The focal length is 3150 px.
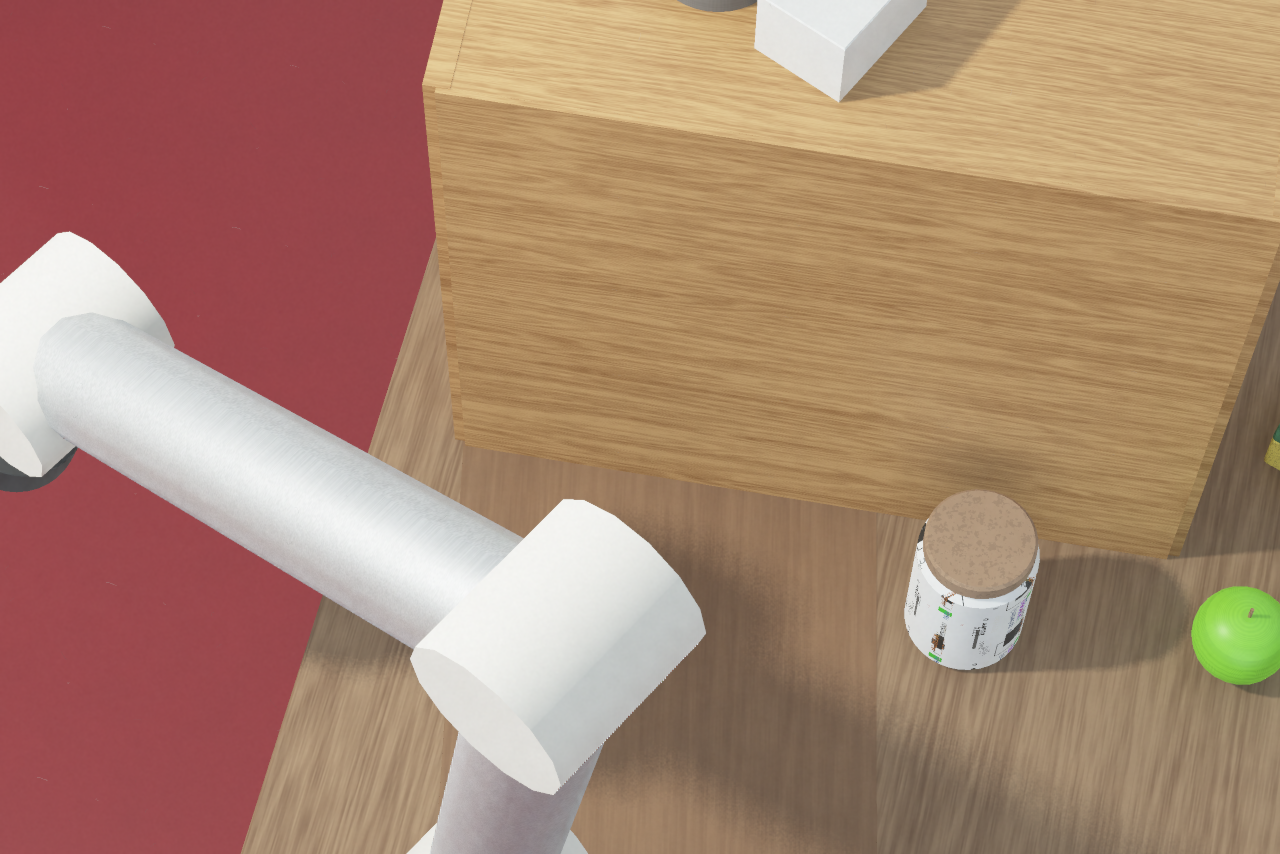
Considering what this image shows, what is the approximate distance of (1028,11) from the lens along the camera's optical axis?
178.7cm

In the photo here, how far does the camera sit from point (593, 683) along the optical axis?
1359 millimetres

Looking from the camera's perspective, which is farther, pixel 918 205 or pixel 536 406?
pixel 536 406

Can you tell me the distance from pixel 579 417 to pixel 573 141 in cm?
32.7

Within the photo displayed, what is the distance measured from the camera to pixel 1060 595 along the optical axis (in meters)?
2.081

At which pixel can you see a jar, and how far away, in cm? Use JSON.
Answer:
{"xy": [972, 579], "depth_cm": 195.2}

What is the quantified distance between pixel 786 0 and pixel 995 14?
0.444ft

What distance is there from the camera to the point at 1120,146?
68.68 inches

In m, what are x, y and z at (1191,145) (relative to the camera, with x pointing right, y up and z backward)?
(0.306, 0.156, -1.745)

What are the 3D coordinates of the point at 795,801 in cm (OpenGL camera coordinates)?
(9.9, -23.9, -201.0)

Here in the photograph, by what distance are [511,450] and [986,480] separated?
0.323 metres

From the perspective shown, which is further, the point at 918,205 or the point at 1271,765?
the point at 1271,765

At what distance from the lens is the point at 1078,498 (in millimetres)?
2041

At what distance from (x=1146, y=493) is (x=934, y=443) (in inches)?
5.54

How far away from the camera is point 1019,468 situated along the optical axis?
201.9cm

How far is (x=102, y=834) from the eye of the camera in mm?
2737

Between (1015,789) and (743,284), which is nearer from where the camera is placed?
(743,284)

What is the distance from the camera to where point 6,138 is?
307.7cm
